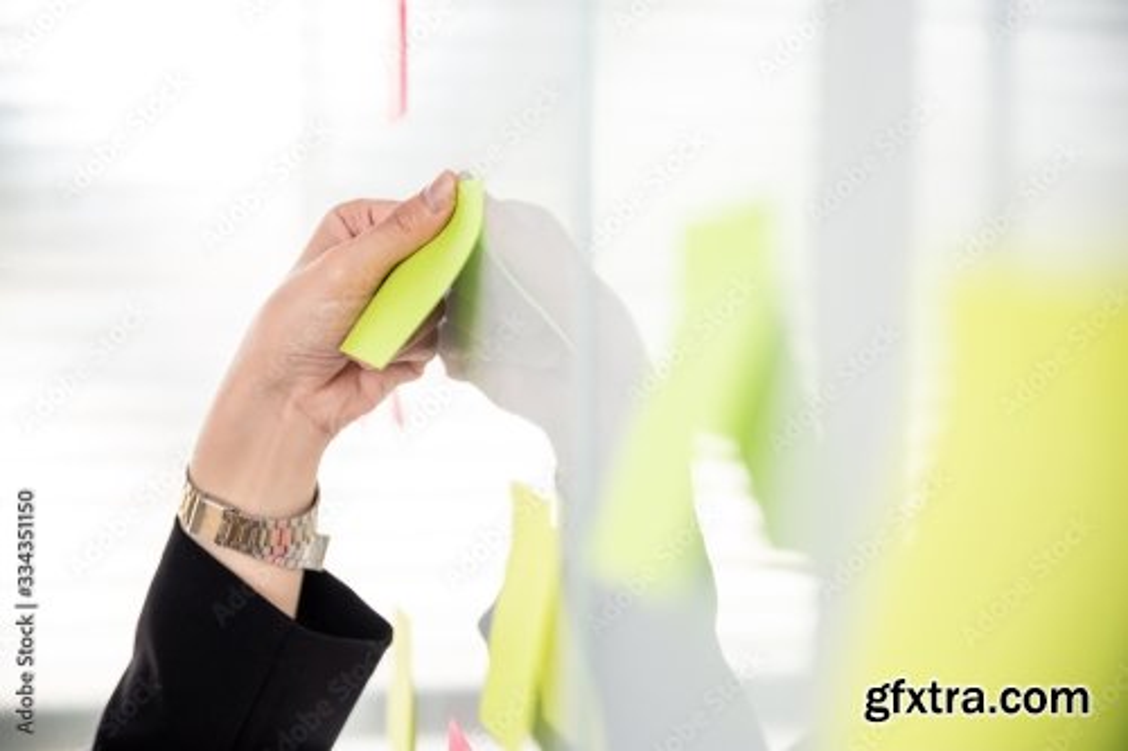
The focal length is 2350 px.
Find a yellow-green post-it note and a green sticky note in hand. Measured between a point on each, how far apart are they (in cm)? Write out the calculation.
Yellow-green post-it note: pixel (522, 623), depth: about 86.6 cm
Green sticky note in hand: pixel (418, 283), depth: about 87.0 cm
Offset in the image plane: about 13.1 cm
Depth offset = 87.0 - 86.6 = 0.4 cm
Total distance = sqrt(offset in the image plane^2 + depth offset^2) = sqrt(13.1^2 + 0.4^2) = 13.1 cm
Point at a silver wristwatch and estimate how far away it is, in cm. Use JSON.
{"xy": [256, 531], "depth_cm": 94.4}
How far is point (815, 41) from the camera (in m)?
0.83
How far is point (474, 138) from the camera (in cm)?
91.5
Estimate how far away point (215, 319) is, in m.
1.07
